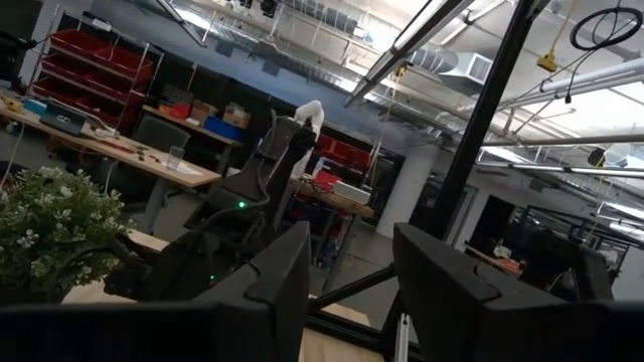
point [141, 87] or point [464, 214] in front: point [141, 87]
